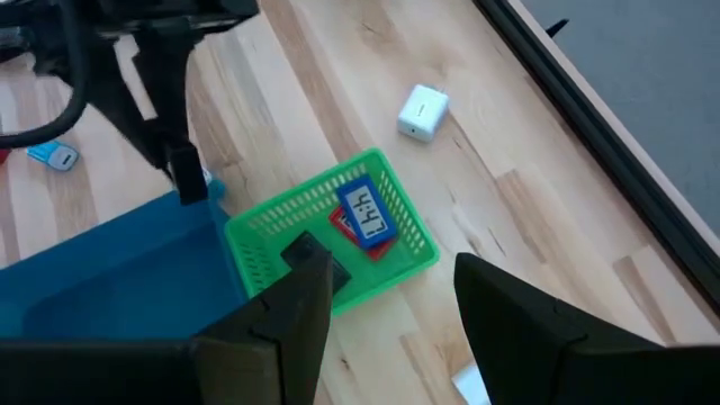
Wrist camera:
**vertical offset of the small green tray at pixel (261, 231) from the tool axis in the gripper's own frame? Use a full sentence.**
In gripper coordinates, the vertical correction needed to align with the small green tray at pixel (261, 231) is 89 millimetres down.

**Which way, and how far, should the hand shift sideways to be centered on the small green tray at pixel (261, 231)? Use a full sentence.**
Centering the tool tip on the small green tray at pixel (261, 231) calls for a sideways translation of 105 millimetres left.

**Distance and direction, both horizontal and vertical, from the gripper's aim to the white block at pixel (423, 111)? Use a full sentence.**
For a straight-on approach to the white block at pixel (423, 111), shift the end effector 50 millimetres right and 15 millimetres up.

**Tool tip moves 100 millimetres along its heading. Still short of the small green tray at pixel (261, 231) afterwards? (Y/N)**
Y

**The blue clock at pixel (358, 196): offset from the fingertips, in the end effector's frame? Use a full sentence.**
Using the gripper's own axes, the move from the fingertips to the blue clock at pixel (358, 196) is 14 millimetres left, 55 millimetres down and 223 millimetres forward.

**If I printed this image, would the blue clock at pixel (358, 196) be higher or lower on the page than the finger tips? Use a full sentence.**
In the image, the blue clock at pixel (358, 196) appears higher than the finger tips.

